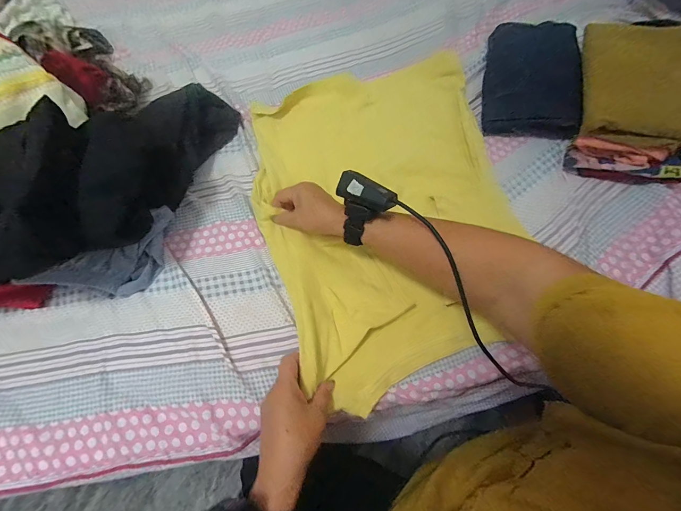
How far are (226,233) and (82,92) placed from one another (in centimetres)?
34.1

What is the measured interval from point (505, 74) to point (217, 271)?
60.7cm

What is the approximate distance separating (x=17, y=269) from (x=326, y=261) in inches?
14.37

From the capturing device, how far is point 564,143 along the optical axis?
1.596ft

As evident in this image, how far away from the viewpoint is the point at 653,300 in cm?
21.3

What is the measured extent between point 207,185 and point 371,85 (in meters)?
0.360

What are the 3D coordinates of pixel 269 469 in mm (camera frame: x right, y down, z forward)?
(-65, 198, 283)

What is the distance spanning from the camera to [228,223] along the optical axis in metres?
0.490

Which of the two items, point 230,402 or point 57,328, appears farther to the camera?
point 57,328

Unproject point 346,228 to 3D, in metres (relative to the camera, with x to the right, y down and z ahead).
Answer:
(0.008, -0.033, 0.383)

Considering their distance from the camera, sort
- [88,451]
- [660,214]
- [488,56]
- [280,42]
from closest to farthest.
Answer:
[88,451]
[660,214]
[488,56]
[280,42]

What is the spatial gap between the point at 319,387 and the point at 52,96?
0.552 m

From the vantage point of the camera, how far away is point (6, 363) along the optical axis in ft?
1.382

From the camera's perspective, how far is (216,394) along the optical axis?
1.263 ft

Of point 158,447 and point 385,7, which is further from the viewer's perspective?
point 385,7

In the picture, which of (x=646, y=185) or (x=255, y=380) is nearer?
(x=255, y=380)

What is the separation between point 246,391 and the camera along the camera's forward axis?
1.243ft

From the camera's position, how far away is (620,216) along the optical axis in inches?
16.77

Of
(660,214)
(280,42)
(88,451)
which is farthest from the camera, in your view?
(280,42)

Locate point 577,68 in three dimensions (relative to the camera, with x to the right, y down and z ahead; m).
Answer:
(0.367, -0.289, 0.461)

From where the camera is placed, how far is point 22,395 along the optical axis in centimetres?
39.5

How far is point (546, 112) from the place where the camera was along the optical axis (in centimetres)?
49.4

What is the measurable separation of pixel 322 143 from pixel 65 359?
1.662 feet
